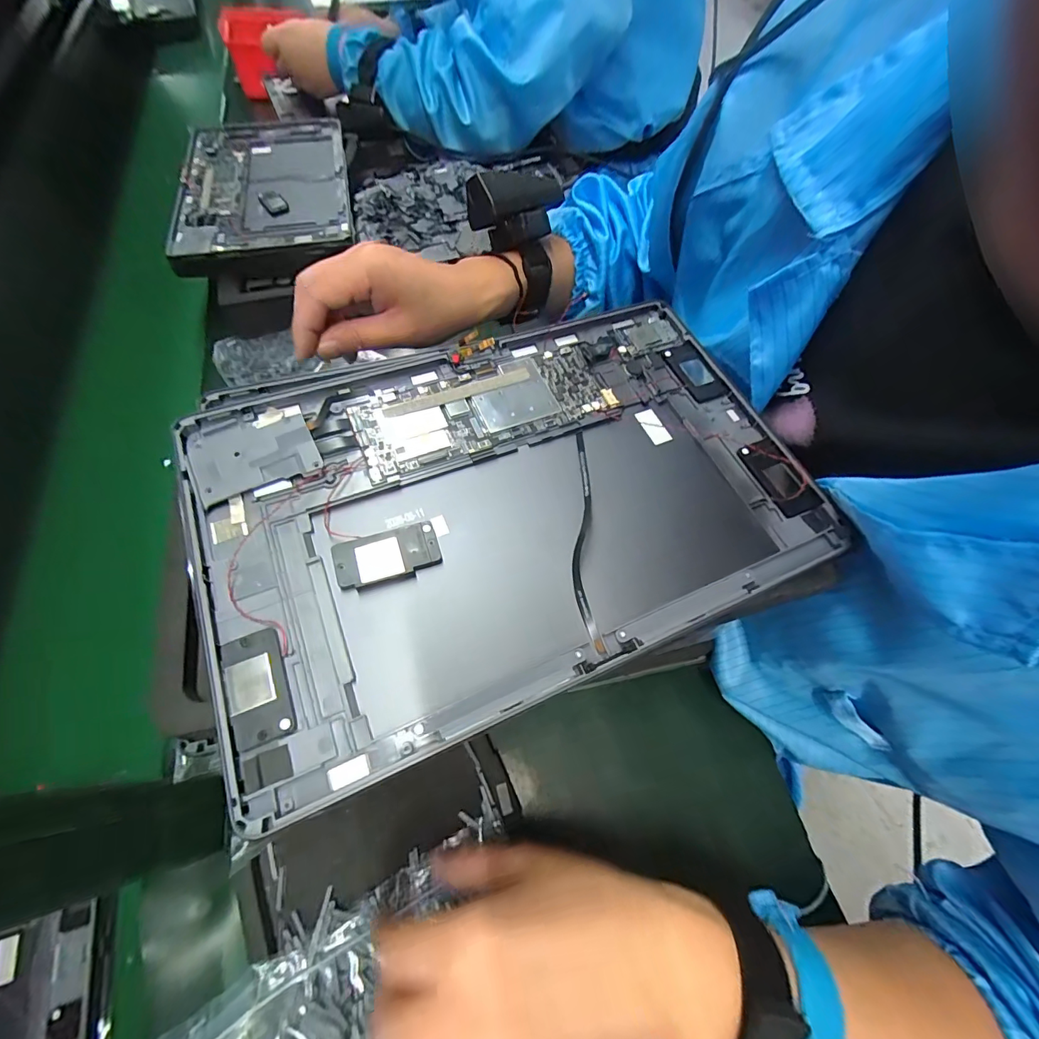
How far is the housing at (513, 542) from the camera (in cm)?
20.1
